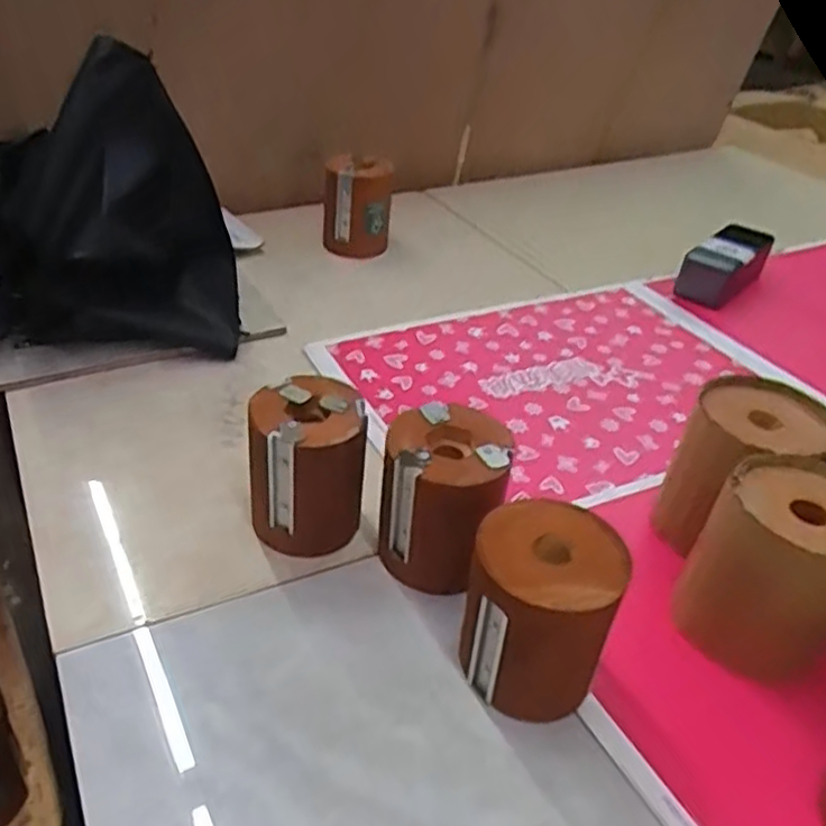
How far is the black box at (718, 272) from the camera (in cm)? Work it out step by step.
Edge pixels: (681, 298), (763, 231)
Real span ≈ 12.1 cm
Span in pixels = √((763 - 681)² + (298 - 231)²) = 106 px
Focal length ≈ 750 px
Distance = focal length × real span / span in pixels = 750 × 12.1 / 106 = 85.6 cm
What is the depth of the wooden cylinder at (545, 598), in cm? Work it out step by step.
Edge pixels: (545, 498), (545, 723)
Real span ≈ 12.6 cm
Span in pixels = 723 - 498 = 225 px
Distance = focal length × real span / span in pixels = 750 × 12.6 / 225 = 42.0 cm
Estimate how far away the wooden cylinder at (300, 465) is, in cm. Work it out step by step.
Edge pixels: (306, 374), (312, 557)
Real span ≈ 12.7 cm
Span in pixels = √((312 - 306)² + (557 - 374)²) = 183 px
Distance = focal length × real span / span in pixels = 750 × 12.7 / 183 = 52.0 cm
